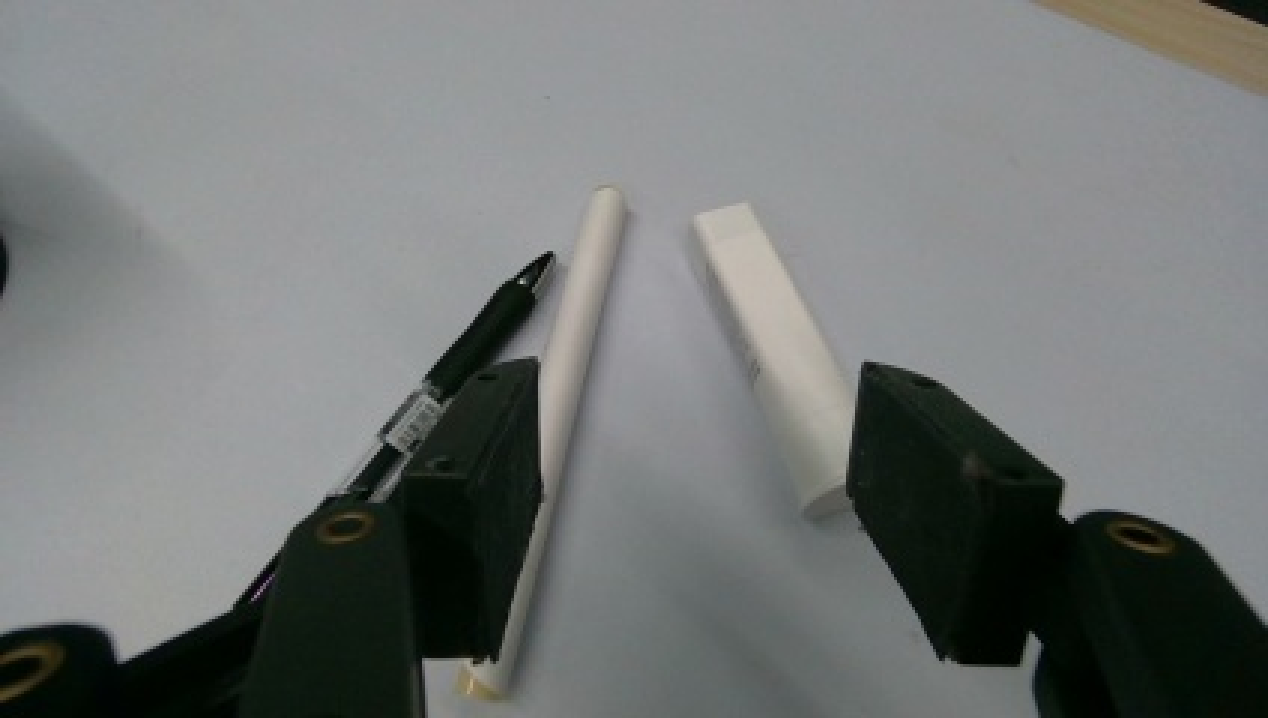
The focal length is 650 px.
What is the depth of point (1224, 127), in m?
0.24
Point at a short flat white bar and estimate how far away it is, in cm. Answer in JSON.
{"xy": [764, 342], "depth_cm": 16.8}
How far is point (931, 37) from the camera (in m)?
0.26
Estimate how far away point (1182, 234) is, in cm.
21.4
